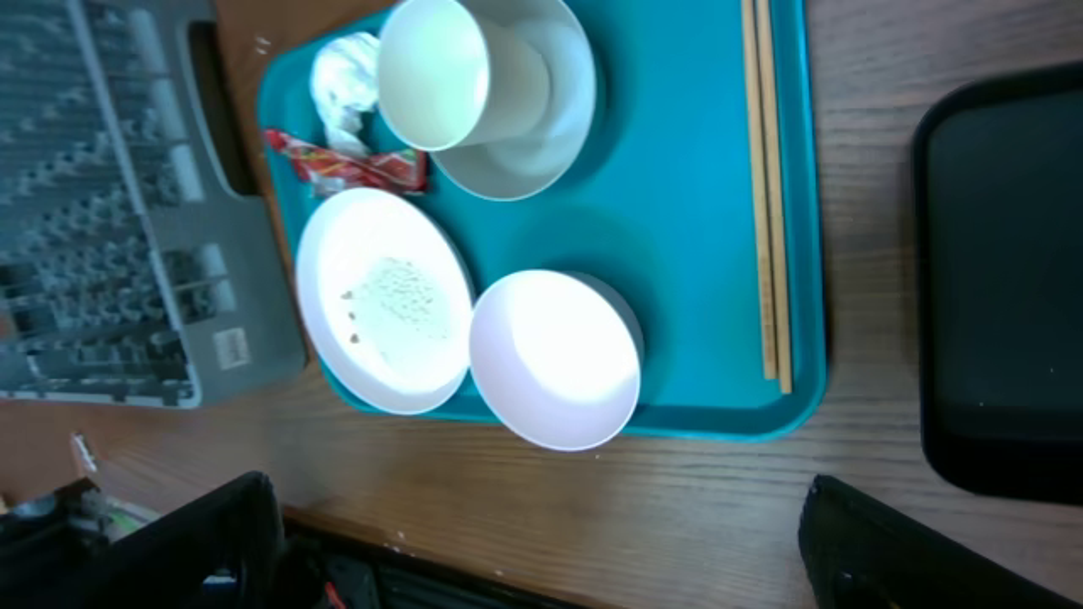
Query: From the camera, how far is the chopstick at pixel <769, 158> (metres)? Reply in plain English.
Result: The scene depth at the chopstick at pixel <769, 158> is 0.294 metres.
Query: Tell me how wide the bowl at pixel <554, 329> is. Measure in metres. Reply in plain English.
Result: The bowl at pixel <554, 329> measures 0.113 metres across.
